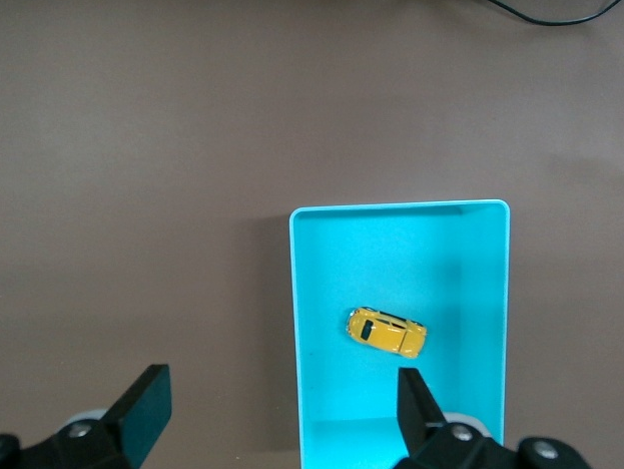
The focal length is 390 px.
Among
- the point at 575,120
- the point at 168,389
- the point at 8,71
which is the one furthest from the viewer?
the point at 575,120

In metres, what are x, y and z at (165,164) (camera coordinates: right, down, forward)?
(-0.187, -0.089, 0.495)

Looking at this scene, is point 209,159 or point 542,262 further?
point 542,262

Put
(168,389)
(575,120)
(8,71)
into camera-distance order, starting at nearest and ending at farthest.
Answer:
(168,389)
(8,71)
(575,120)

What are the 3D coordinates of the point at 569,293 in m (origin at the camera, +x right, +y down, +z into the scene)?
(0.362, 0.082, 0.539)

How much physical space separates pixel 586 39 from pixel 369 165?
32.8 cm

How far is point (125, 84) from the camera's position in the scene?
481 mm

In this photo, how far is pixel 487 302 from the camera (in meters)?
0.47

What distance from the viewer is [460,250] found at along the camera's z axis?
52.6 cm

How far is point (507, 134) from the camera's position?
51.0 centimetres

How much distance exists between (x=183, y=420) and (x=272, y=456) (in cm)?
13.7

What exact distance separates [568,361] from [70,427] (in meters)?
0.64

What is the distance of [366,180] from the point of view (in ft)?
1.67

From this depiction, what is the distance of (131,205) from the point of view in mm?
499

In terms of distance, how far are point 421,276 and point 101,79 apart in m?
0.48

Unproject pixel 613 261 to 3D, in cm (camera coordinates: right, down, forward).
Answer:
(42.3, 3.7, 53.7)

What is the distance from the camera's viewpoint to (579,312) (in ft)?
1.78

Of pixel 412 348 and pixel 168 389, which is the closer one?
pixel 168 389

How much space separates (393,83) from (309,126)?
0.12 meters

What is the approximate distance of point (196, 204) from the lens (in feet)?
1.65

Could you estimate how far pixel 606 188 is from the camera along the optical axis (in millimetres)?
525

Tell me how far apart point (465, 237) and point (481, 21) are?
27.8cm

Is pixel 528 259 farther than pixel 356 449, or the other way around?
pixel 528 259
